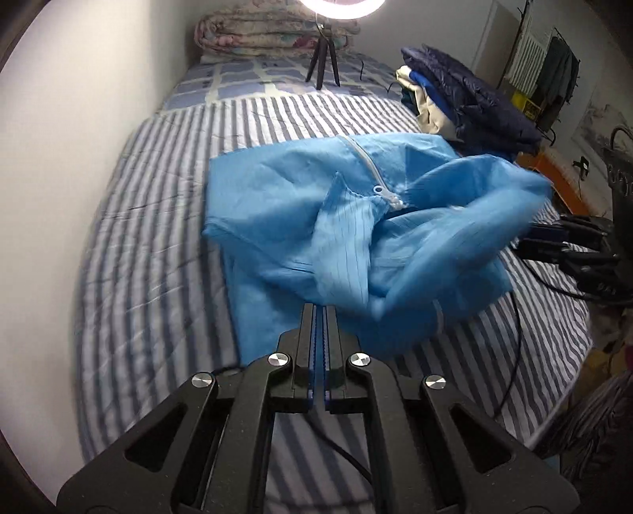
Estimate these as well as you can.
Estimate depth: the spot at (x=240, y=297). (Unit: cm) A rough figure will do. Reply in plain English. The spot at (x=240, y=297) lies at roughly 18 cm from the camera.
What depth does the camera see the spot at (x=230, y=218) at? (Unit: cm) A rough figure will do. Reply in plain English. Looking through the camera, the spot at (x=230, y=218) is about 19 cm away.
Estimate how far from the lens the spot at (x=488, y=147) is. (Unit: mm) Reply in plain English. Seen from the camera, the spot at (x=488, y=147) lies at a depth of 357 mm.
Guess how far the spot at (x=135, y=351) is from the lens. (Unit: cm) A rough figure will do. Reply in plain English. The spot at (x=135, y=351) is at a depth of 15 cm.
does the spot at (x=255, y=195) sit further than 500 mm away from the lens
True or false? false
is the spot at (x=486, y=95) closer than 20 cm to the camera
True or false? false
